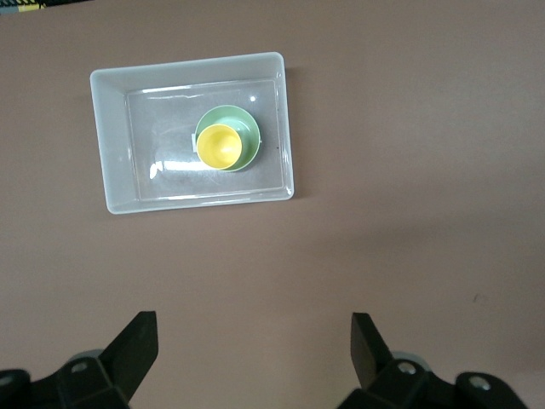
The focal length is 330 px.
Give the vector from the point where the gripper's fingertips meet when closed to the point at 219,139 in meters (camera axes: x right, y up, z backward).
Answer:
(-0.085, 0.180, -0.398)

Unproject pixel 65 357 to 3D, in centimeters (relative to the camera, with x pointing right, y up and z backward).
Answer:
(-44.4, -31.5, -69.1)

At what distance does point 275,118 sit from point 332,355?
497 millimetres

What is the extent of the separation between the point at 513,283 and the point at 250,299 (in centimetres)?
53.5

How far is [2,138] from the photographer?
647 millimetres

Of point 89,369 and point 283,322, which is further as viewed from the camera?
point 283,322

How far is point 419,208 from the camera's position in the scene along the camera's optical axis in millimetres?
652

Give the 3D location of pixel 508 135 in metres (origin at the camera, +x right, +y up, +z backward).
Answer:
(0.455, 0.141, -0.637)

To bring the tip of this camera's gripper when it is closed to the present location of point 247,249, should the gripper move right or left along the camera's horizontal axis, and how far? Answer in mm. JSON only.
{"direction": "left", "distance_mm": 45}

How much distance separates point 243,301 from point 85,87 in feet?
1.716

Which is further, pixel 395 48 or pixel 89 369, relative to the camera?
pixel 395 48

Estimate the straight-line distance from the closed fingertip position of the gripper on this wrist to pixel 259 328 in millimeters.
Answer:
549

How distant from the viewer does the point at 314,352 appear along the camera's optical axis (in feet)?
2.245

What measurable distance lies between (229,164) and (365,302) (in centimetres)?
39.0

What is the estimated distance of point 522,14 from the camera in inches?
24.21

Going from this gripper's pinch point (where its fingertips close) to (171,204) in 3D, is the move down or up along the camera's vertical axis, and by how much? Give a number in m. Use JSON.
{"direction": "up", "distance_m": 0.068}

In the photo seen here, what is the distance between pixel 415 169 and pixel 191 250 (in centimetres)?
47.2

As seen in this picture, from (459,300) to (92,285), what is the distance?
754mm

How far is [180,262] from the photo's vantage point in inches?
26.31

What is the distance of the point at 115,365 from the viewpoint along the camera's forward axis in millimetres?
115

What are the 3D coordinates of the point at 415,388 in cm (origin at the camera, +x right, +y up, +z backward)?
(4.0, -5.2, -9.4)

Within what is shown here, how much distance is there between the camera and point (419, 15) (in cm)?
61.7

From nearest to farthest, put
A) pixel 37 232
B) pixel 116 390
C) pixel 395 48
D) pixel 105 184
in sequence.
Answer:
pixel 116 390, pixel 105 184, pixel 395 48, pixel 37 232

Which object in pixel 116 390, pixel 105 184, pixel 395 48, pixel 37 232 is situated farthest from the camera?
pixel 37 232

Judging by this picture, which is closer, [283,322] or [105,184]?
[105,184]

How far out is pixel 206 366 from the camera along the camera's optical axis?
69.0cm

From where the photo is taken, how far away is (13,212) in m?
0.661
